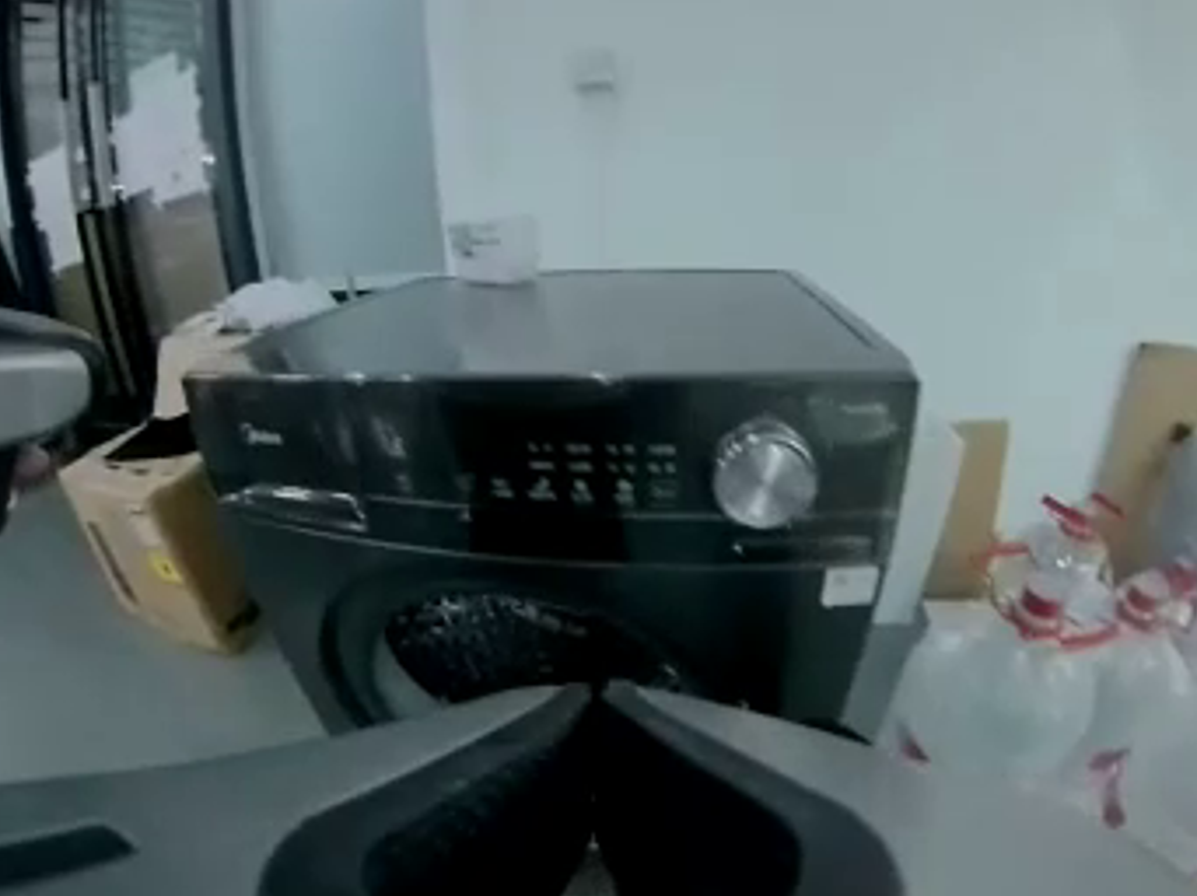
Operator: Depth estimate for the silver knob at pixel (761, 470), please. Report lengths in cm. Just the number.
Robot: 32.0
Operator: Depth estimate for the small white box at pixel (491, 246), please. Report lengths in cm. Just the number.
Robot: 68.8
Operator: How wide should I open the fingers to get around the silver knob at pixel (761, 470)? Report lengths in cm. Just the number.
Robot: 6.7
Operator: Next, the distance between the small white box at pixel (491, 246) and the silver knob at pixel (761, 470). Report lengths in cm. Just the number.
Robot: 52.6
